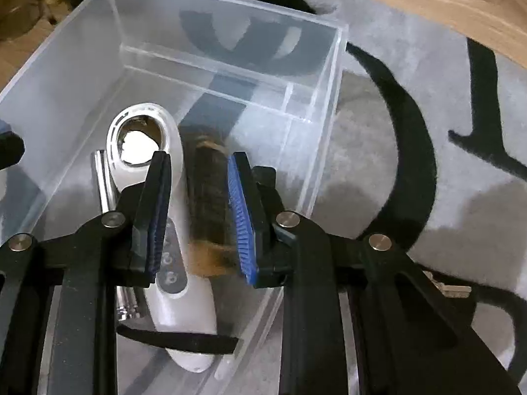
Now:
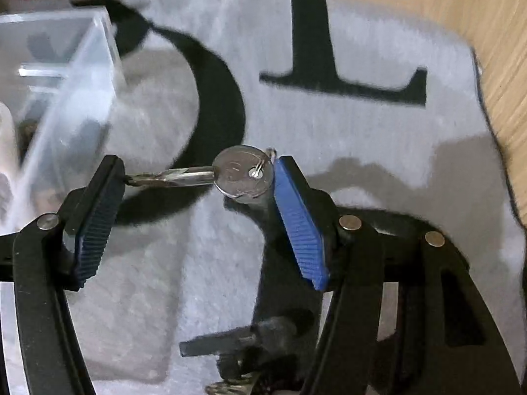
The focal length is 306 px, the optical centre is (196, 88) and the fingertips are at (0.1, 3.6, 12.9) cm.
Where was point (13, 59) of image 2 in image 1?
[171, 42]
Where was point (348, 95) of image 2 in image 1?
[509, 170]
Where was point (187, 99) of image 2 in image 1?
[388, 146]
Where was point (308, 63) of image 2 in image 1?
[484, 128]
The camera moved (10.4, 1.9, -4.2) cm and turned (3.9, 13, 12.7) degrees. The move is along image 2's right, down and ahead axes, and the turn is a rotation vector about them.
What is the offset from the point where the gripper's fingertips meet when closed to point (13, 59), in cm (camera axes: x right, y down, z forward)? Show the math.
Match in image 1: (171, 42)
Lens distortion: too large to triangulate
Estimated depth ≈ 25.3 cm
Right of the camera ≈ -17.5 cm
Down from the camera ≈ -2.7 cm
Offset = (right, down, depth) − fingertips = (-17.5, -2.7, 25.3) − (0.1, 3.6, 12.9) = (-17.6, -6.3, 12.4) cm
If I closed now, would that point be between the fingertips? no
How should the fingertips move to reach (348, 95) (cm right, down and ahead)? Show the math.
Match in image 1: (509, 170)
Lens distortion: too large to triangulate
Estimated depth ≈ 24.0 cm
Right of the camera ≈ 13.1 cm
Down from the camera ≈ 0.5 cm
Offset = (right, down, depth) − fingertips = (13.1, 0.5, 24.0) − (0.1, 3.6, 12.9) = (13.0, -3.1, 11.1) cm
If I closed now, would that point be between the fingertips? no
